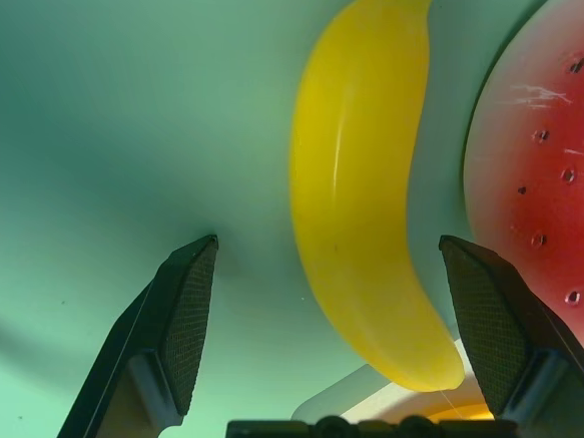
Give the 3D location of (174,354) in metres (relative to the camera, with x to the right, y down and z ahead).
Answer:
(-0.026, 0.030, 0.087)

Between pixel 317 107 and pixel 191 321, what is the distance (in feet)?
0.23

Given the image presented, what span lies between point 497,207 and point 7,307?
165 millimetres

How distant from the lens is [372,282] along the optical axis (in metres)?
0.13

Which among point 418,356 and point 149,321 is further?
point 418,356

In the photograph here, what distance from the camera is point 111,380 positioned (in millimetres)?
73

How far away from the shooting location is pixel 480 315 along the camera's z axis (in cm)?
10.0

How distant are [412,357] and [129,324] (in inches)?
4.25

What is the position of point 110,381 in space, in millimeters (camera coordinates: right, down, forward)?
(-34, 30, 73)

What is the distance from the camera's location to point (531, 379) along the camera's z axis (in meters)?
0.08

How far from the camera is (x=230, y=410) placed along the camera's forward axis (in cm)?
16.2

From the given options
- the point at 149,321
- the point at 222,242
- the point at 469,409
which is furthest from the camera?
the point at 469,409

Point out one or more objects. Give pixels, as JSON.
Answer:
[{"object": "banana", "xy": [357, 195]}]

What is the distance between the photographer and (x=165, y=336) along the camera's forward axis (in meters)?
0.08

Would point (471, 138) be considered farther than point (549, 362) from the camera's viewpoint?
Yes

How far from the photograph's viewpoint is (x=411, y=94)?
0.388 feet

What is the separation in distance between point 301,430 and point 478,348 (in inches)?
2.37

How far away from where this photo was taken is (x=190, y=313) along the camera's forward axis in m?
0.10
